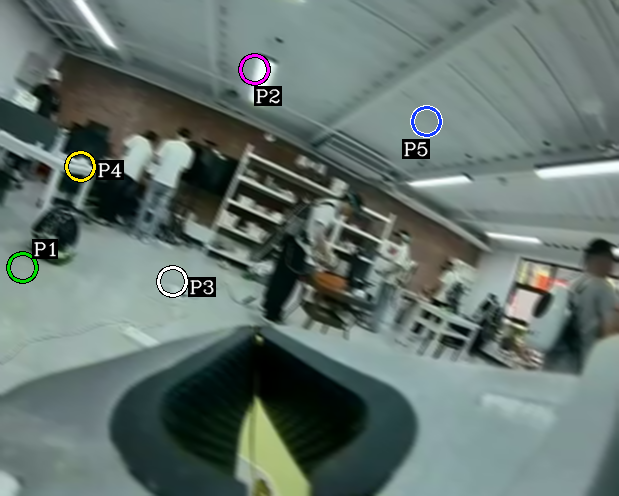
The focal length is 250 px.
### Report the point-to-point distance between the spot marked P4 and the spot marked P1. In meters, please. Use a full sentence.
As the crow flies, the spot marked P4 to the spot marked P1 is 0.96 m.

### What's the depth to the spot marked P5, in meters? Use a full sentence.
From the look of it, the spot marked P5 is 2.83 m from the camera.

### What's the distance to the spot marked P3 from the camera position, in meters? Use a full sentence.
Looking through the camera, the spot marked P3 is about 2.26 m away.

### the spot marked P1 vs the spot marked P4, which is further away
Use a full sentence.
Comparing the spot marked P4 and the spot marked P1, the more distant object is the spot marked P4.

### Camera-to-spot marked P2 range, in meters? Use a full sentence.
From where the picture was taken, the spot marked P2 is about 2.86 m away.

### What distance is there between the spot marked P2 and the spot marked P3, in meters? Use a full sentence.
The spot marked P2 and the spot marked P3 sit about 2.96 m from each other.

